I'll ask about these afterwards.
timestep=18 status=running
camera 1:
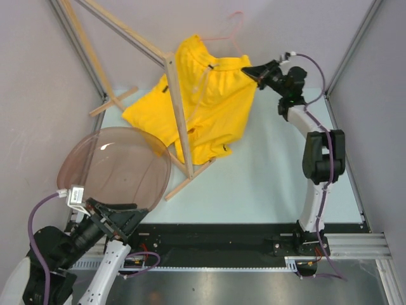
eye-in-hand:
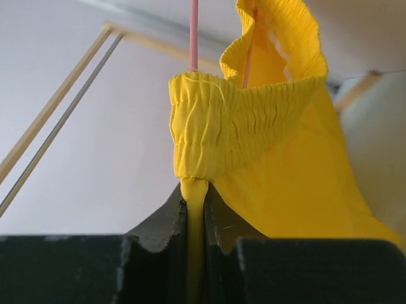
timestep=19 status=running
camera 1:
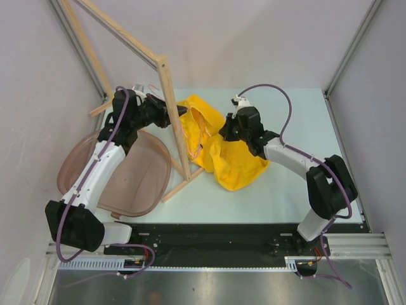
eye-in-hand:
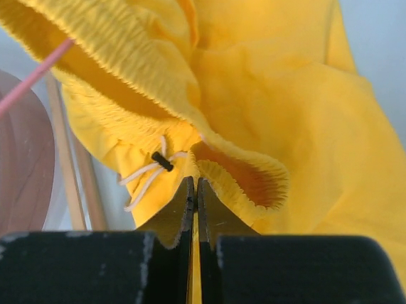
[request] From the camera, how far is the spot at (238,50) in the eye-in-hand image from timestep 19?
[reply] 281 millimetres or so.
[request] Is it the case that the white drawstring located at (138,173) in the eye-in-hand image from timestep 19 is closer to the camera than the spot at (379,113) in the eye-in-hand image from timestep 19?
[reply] No
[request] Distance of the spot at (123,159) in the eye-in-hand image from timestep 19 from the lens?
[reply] Depth: 251 millimetres.
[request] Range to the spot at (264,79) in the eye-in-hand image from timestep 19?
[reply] The camera is 265 millimetres from the spot at (264,79) in the eye-in-hand image from timestep 19.
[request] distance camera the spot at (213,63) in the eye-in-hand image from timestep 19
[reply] It's roughly 292 millimetres from the lens.
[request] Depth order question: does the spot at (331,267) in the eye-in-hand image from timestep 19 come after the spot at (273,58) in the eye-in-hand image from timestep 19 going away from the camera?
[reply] No
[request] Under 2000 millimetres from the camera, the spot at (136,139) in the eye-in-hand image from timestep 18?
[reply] Yes
